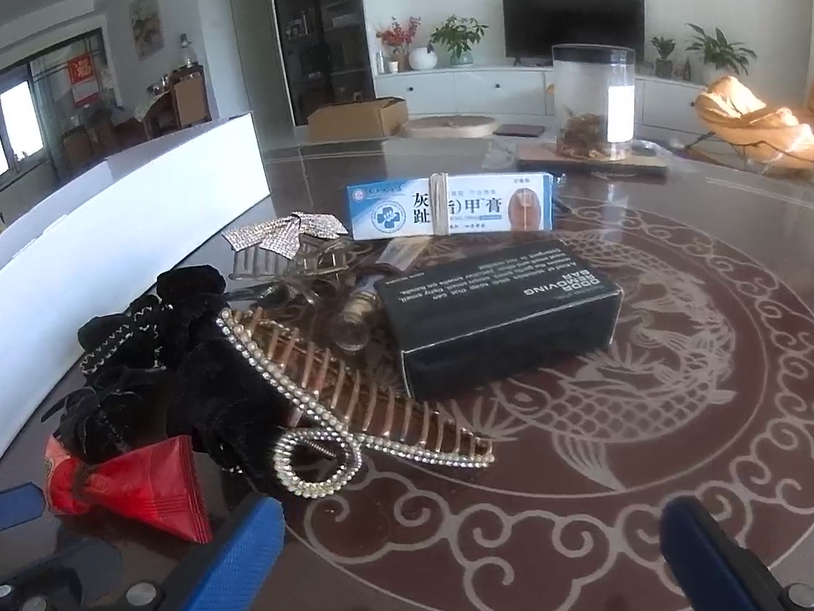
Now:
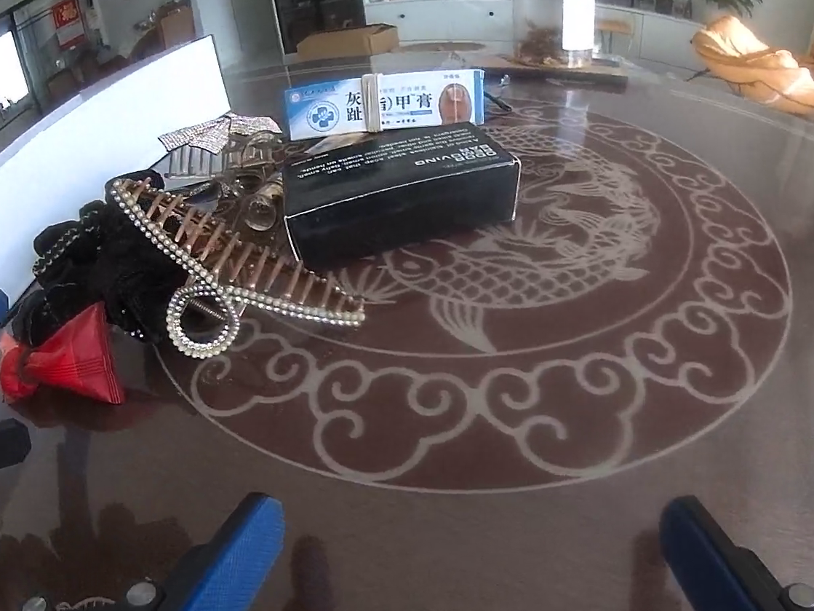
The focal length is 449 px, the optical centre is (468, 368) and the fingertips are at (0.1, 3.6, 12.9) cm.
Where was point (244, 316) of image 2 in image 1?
[364, 457]
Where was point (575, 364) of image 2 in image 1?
[694, 494]
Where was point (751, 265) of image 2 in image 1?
out of view
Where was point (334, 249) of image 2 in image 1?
[444, 380]
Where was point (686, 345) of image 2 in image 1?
[777, 463]
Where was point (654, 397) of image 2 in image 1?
[760, 517]
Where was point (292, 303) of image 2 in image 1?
[427, 450]
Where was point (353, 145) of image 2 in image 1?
[446, 261]
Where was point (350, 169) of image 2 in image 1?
[455, 295]
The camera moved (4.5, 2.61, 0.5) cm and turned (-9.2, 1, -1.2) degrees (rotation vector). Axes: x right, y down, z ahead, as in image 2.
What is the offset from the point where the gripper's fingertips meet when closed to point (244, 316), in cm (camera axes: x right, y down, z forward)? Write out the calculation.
Same point in image 1: (364, 457)
Lens distortion: too large to triangulate
Estimated depth ≈ 17.5 cm
Right of the camera ≈ -9.6 cm
Down from the camera ≈ -2.3 cm
From the fingertips = (right, down, depth) - fingertips = (-9.6, -2.3, 17.5) - (0.1, 3.6, 12.9) = (-9.7, -5.9, 4.6) cm
Is that point where the fingertips would close? no
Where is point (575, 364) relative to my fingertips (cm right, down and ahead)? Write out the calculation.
Same point in image 1: (694, 494)
Lens distortion: too large to triangulate
Estimated depth ≈ 15.2 cm
Right of the camera = (x - centre x) * depth / focal length = (575 - 468) * 15.2 / 449 = 3.6 cm
Down from the camera = (y - centre y) * depth / focal length = (364 - 368) * 15.2 / 449 = -0.1 cm
From the fingertips = (right, down, depth) - fingertips = (3.6, -0.1, 15.2) - (0.1, 3.6, 12.9) = (3.5, -3.7, 2.3) cm
Is that point where the fingertips would close? no
